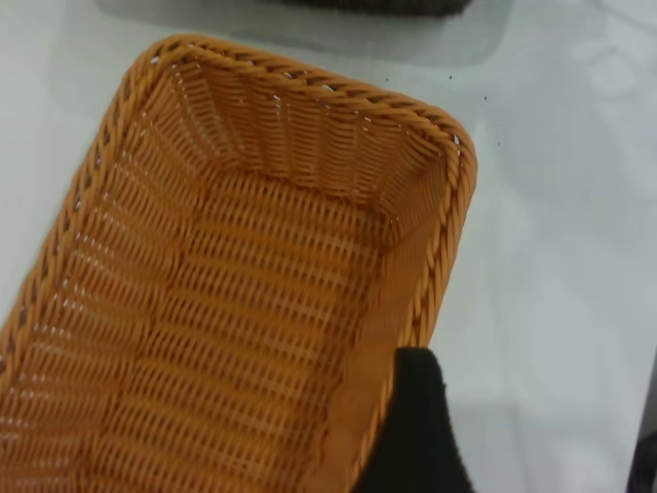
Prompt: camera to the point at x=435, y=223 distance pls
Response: About 309 mm.

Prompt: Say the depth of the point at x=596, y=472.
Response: The camera is 362 mm from the point at x=596, y=472.

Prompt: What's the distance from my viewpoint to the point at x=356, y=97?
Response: Approximately 329 mm.

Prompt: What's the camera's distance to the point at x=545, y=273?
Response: About 398 mm.

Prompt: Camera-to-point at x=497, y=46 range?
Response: Roughly 462 mm.

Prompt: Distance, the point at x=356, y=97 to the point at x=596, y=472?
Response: 251 mm or so.

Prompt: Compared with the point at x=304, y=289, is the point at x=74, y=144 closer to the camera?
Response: no

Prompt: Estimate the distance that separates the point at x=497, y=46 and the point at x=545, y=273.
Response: Close to 177 mm.

